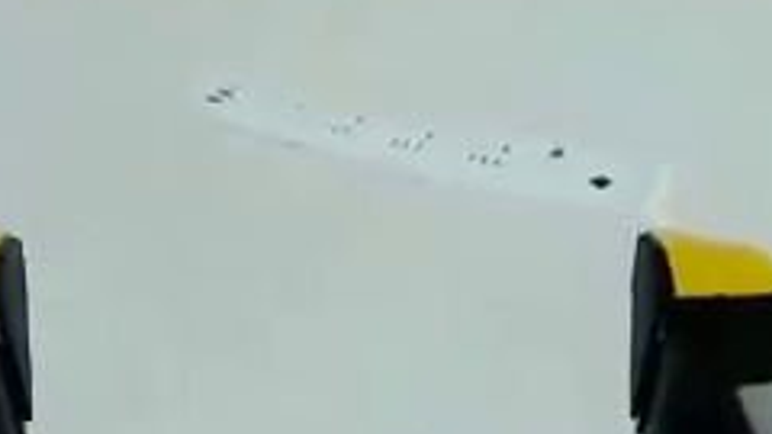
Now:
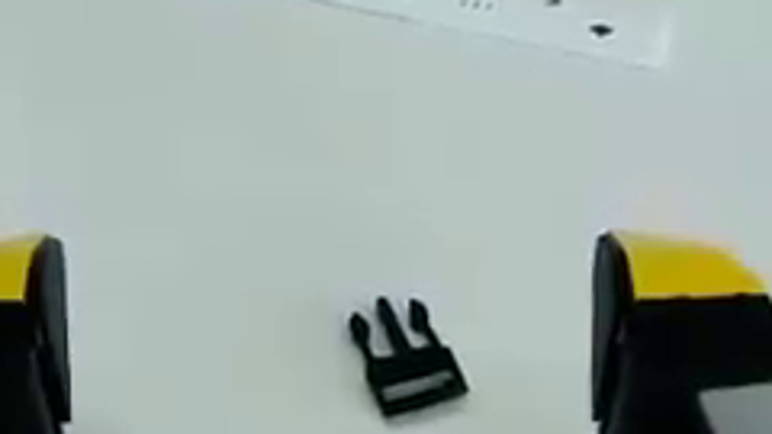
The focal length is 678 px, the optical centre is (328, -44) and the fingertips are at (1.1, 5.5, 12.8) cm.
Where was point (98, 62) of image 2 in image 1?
[124, 220]
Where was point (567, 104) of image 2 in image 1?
[573, 259]
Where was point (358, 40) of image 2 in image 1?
[373, 200]
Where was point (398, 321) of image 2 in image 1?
out of view
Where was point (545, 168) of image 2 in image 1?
[553, 325]
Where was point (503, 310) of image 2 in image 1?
out of view
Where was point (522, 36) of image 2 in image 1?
[528, 193]
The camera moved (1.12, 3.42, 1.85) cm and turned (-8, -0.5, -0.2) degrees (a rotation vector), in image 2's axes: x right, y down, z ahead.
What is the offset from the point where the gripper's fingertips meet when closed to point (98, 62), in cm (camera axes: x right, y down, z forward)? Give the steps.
In image 1: (124, 220)
Lens distortion: too large to triangulate
Depth by eye ~ 28.4 cm
Right of the camera ~ -10.2 cm
Down from the camera ~ 4.7 cm
From the fingertips = (right, down, depth) - fingertips = (-10.2, 4.7, 28.4) - (1.1, 5.5, 12.8) = (-11.3, -0.8, 15.6) cm
Between the fingers? no
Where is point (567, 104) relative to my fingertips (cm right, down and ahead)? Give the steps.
In image 1: (573, 259)
Lens distortion: too large to triangulate
Depth by eye ~ 24.5 cm
Right of the camera ~ 9.2 cm
Down from the camera ~ 5.7 cm
From the fingertips = (right, down, depth) - fingertips = (9.2, 5.7, 24.5) - (1.1, 5.5, 12.8) = (8.1, 0.2, 11.7) cm
Between the fingers? no
